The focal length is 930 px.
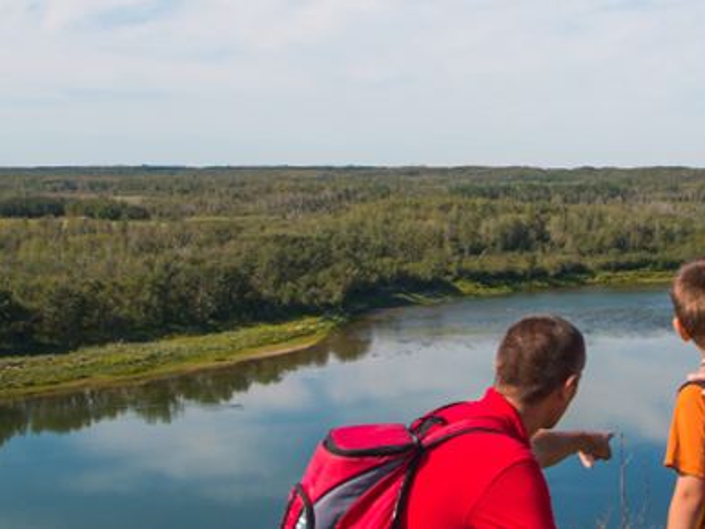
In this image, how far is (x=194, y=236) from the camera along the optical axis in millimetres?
64691

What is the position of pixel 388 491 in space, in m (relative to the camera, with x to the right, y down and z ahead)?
(0.07, 0.43, 1.79)

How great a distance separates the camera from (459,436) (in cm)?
179

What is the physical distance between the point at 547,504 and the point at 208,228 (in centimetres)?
6594

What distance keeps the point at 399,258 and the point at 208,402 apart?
36.5m

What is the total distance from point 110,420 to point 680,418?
25144 millimetres

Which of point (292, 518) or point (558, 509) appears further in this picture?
point (558, 509)

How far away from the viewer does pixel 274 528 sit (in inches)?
656

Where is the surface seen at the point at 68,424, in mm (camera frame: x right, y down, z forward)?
(-7117, 4088, 25683)

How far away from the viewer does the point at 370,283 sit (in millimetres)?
52455

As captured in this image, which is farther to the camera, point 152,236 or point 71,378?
point 152,236

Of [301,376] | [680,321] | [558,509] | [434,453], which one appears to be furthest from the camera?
[301,376]

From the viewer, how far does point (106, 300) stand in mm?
39943

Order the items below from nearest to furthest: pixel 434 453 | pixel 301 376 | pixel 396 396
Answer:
pixel 434 453 → pixel 396 396 → pixel 301 376

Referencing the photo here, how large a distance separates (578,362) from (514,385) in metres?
0.16

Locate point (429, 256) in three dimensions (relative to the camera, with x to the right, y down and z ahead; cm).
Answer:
(504, -54, 6128)

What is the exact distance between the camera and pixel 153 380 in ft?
103

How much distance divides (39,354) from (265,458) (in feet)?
60.0

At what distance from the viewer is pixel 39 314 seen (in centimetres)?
3775

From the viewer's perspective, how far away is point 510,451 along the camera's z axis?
174 centimetres

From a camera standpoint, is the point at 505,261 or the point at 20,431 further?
the point at 505,261

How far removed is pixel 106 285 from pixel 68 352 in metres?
5.44

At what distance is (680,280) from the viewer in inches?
81.9
